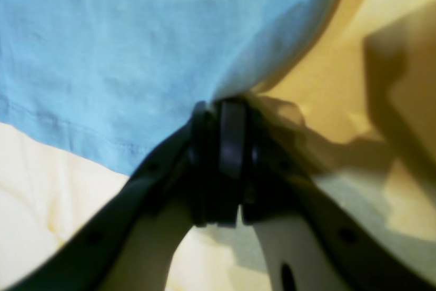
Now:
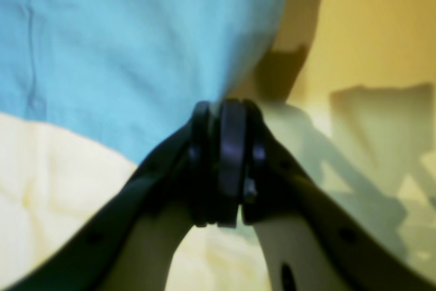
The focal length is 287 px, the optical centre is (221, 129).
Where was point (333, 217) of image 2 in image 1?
on the gripper
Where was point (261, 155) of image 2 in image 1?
on the gripper
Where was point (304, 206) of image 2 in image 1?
on the gripper
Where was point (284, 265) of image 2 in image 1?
on the gripper
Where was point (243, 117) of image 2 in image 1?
on the gripper
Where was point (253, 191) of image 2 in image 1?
on the gripper
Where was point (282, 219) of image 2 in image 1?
on the gripper
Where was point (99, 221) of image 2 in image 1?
on the gripper
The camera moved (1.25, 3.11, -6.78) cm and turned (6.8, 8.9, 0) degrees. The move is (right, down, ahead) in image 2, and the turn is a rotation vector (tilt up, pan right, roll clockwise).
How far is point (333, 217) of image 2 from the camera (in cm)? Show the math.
In image 1: it moves with the camera, so can't triangulate
Depth ≈ 6.5 cm
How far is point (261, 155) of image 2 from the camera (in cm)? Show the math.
In image 1: it moves with the camera, so can't triangulate
Depth ≈ 8.7 cm
